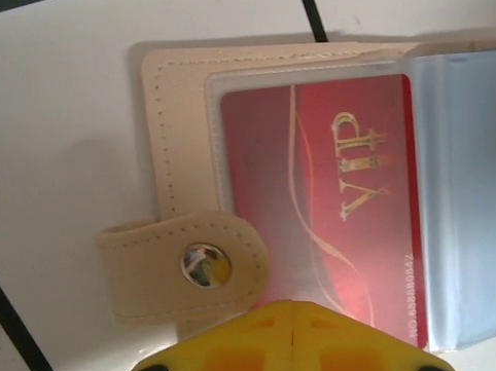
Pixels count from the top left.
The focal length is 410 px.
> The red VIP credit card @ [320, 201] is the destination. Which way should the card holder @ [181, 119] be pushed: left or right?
Right
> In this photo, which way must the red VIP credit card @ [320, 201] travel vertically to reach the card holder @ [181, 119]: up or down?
Up
